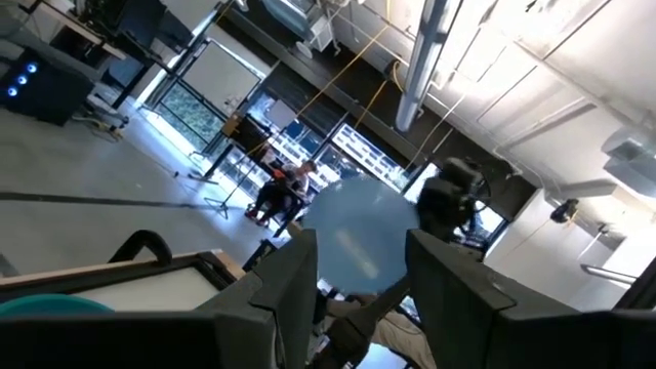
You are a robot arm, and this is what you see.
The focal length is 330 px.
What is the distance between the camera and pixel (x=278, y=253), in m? 0.09 metres
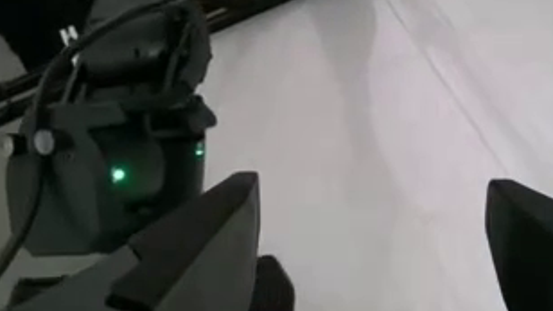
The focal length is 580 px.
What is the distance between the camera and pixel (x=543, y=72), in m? 0.66 metres
